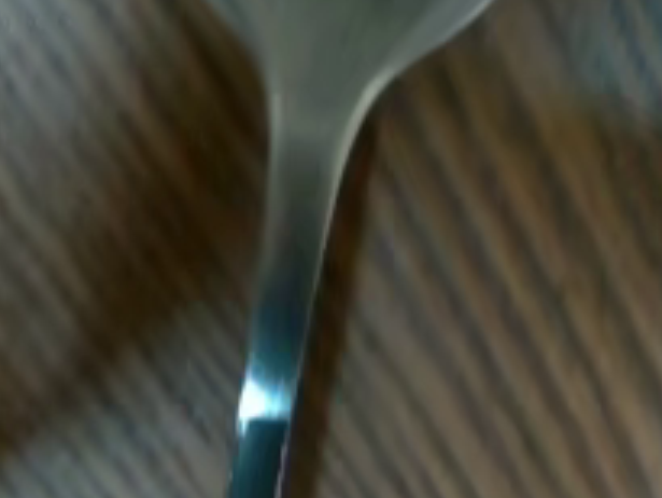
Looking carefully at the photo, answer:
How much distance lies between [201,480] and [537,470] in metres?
0.031

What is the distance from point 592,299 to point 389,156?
2.1 cm

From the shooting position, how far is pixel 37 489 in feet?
0.324

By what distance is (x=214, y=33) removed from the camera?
8.0 cm

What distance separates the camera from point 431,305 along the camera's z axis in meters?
0.089

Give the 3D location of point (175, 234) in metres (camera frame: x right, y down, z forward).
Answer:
(-0.013, -0.001, 0.087)

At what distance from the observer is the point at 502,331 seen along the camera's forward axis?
90 mm

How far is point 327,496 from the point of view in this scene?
3.87 inches

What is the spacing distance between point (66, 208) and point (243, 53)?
0.020 m

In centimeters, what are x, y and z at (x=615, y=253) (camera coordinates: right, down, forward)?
(2.2, 0.1, 8.7)

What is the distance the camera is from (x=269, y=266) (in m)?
0.088

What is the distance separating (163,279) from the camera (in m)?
0.089

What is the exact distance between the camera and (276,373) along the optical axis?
0.092m

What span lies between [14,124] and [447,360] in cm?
4.1

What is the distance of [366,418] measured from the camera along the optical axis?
94 millimetres

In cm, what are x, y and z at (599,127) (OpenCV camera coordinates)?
(1.9, -0.9, 8.2)

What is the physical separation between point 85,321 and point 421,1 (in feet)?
0.126
